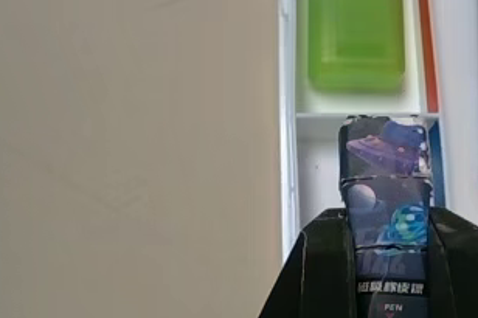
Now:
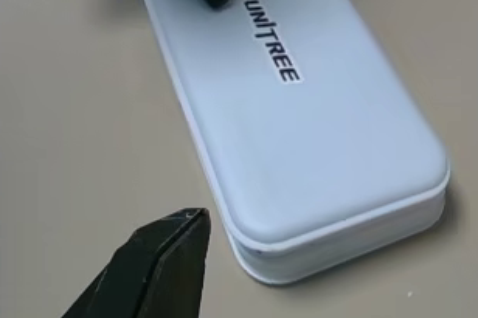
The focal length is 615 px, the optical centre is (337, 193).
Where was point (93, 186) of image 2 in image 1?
[88, 114]
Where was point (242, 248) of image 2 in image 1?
out of view
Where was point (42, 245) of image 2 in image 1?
out of view
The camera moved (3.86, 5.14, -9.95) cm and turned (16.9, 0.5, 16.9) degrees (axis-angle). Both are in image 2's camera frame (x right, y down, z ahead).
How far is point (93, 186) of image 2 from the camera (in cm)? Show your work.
Match in image 1: (88, 114)
Lens distortion: small
Without the rotation = (88, 114) rotated by (-16.9, -0.5, -16.9) degrees = (90, 374)
Parallax in y = 374 - 186 = 188 px
Pixels from centre = 374 - 193 = 181 px
Depth = (focal length × move down - pixels from centre × move ahead) / parallax = (615 × 5.14 - 181 × (-9.95)) / 188 = (3161.1 - (-1800.95)) / 188 = 4962.05 / 188 = 26.4 cm
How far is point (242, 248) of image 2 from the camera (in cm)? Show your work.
Match in image 1: out of view, so can't triangulate
Estimated depth ≈ 22.4 cm
